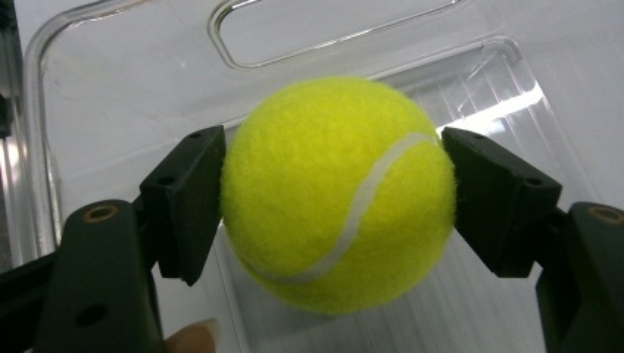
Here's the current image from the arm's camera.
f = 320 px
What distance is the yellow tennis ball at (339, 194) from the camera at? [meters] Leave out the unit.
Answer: 0.076
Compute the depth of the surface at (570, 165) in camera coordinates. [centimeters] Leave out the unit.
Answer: 12.5
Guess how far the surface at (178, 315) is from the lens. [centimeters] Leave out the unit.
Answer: 12.3
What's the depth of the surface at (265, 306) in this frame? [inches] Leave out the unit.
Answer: 4.9
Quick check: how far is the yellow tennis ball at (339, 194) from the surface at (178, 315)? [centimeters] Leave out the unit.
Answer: 9.0
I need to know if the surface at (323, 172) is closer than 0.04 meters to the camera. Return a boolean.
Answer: False
